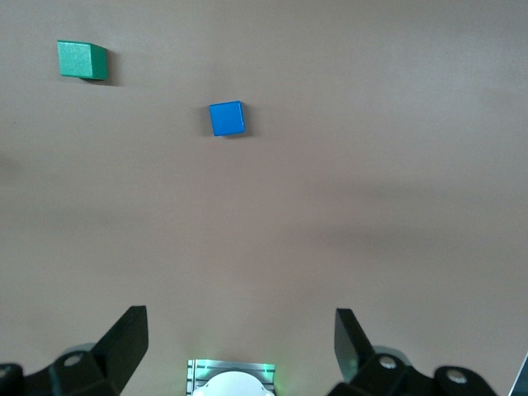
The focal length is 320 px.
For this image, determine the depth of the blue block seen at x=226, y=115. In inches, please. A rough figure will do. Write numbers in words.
Twenty inches
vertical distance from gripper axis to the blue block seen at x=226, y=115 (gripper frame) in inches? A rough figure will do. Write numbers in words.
Up six inches
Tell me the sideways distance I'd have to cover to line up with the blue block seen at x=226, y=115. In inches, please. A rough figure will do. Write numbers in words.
Left two inches
